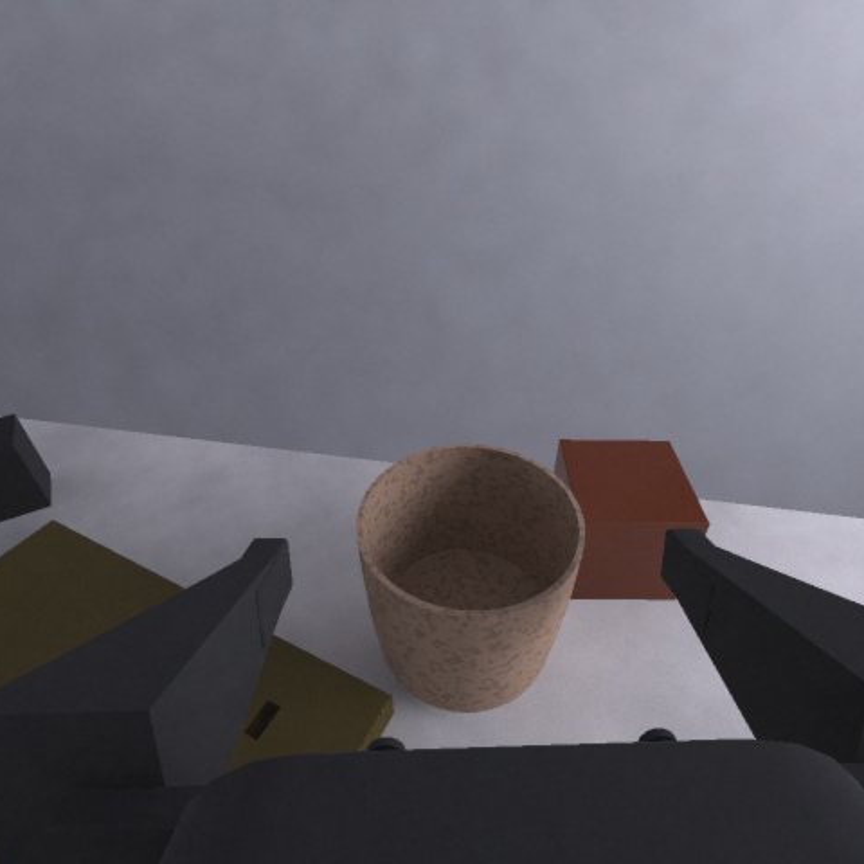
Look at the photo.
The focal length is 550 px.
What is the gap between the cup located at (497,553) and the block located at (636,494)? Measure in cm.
Approximately 0.6 cm

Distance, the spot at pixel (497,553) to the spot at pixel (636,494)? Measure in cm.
Approximately 5.8 cm

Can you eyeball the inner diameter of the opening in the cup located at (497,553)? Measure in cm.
Approximately 6.4 cm

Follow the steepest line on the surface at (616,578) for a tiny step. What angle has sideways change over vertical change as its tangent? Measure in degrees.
Approximately 0°

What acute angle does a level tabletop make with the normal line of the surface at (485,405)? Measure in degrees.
Approximately 0°

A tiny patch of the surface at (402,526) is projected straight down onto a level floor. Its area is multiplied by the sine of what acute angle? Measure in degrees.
Approximately 3°

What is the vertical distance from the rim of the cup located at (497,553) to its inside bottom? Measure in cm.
Approximately 5.2 cm

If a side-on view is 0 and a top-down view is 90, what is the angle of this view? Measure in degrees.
Approximately 39°

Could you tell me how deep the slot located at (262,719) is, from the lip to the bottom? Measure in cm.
Approximately 0.8 cm

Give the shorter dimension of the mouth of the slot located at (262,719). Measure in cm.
Approximately 0.5 cm

